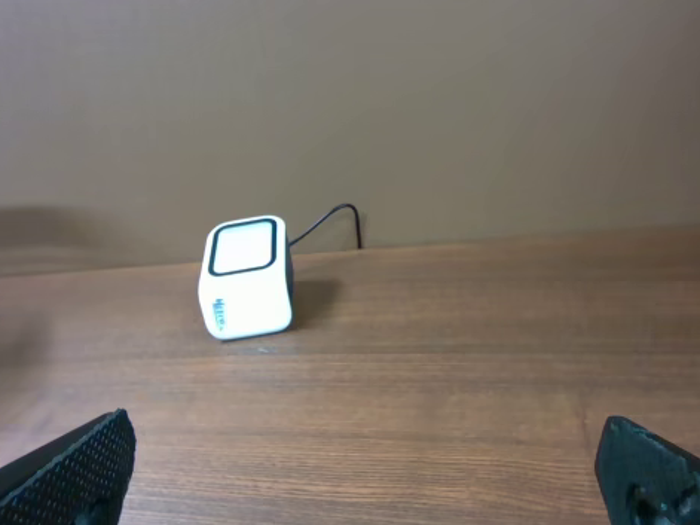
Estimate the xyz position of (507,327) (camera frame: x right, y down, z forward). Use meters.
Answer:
(0.143, 0.059, 0.433)

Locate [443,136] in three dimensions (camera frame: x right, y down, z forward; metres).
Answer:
(0.110, -0.147, 0.559)

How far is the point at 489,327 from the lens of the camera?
17.23 inches

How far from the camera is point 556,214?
57.8 centimetres

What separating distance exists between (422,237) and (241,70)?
299 millimetres

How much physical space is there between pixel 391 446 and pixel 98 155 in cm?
56.0

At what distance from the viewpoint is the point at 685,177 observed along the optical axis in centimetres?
52.9

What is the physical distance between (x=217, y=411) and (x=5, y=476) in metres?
0.351

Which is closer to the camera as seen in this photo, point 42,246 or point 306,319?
point 306,319

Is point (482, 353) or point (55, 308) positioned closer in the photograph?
point (482, 353)

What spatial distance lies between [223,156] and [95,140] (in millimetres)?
179

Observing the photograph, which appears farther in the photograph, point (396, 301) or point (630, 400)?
point (396, 301)

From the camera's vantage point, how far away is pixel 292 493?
31.4 centimetres

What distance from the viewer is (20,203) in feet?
2.365

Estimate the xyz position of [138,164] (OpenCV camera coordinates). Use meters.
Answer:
(-0.282, -0.131, 0.653)

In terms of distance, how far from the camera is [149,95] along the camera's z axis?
23.79 inches

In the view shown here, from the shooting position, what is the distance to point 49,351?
542 millimetres

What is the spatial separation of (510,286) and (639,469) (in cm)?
43.3

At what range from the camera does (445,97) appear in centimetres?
53.8

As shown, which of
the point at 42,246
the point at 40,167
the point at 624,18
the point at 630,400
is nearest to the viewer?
the point at 630,400

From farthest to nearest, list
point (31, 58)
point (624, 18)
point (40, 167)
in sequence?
point (40, 167)
point (31, 58)
point (624, 18)

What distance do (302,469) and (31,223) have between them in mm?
634

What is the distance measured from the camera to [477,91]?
20.81 inches
